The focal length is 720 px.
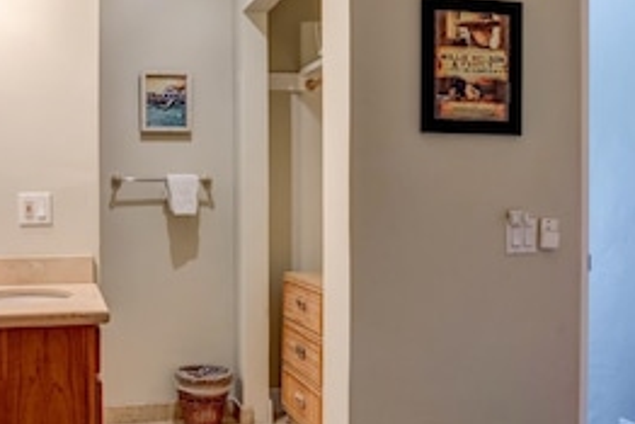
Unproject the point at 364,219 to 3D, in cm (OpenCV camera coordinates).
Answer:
(14, 2, 230)

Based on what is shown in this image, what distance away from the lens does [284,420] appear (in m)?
3.77

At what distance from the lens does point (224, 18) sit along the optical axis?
3813 mm

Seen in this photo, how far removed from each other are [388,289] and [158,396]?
6.22 ft

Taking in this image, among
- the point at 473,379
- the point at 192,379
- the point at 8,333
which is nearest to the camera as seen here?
the point at 8,333

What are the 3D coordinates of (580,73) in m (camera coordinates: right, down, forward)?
(0.87, -0.47, 2.56)

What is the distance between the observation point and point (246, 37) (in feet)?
12.1

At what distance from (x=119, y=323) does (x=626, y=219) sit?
259 cm

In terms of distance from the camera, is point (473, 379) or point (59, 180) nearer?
point (473, 379)

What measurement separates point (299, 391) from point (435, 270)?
138cm

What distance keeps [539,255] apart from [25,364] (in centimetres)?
170

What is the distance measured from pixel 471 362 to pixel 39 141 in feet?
6.25

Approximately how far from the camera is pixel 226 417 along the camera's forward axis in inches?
147

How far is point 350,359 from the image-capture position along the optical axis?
2287 mm

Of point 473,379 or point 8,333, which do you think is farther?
point 473,379

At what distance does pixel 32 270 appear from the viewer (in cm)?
289

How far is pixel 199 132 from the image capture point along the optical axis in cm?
378

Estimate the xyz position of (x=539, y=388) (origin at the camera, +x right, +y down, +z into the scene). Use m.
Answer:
(0.73, 0.59, 2.52)

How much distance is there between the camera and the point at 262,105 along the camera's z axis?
3.66 meters

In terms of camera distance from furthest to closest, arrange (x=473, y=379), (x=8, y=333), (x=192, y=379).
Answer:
1. (x=192, y=379)
2. (x=473, y=379)
3. (x=8, y=333)

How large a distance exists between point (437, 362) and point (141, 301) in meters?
1.84

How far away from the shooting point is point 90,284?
9.47ft
